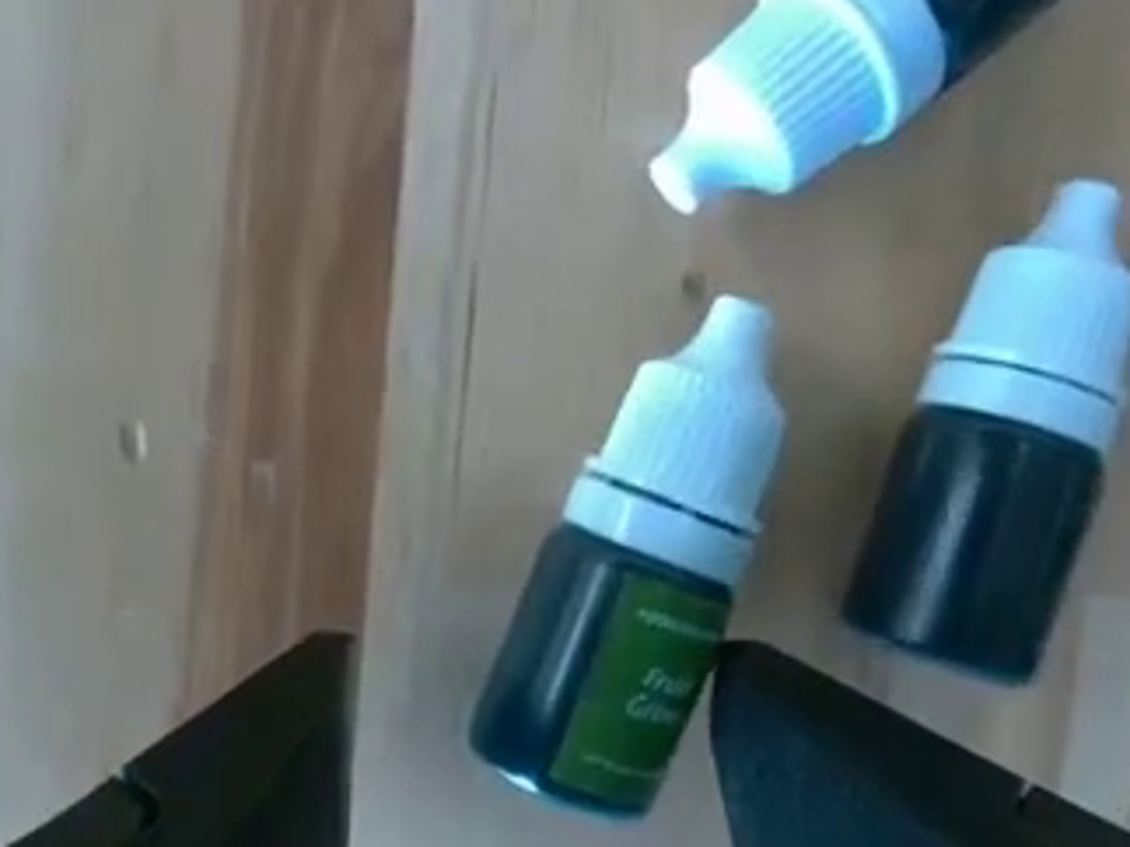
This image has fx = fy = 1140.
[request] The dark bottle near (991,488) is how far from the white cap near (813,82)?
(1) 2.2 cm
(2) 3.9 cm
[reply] 2
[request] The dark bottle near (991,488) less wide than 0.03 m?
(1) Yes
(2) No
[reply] 1
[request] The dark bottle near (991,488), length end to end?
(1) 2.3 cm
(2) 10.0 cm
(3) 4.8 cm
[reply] 3
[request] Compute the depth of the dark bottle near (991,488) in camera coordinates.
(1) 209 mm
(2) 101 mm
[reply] 2
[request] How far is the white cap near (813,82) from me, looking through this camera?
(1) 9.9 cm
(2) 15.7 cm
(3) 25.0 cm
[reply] 1
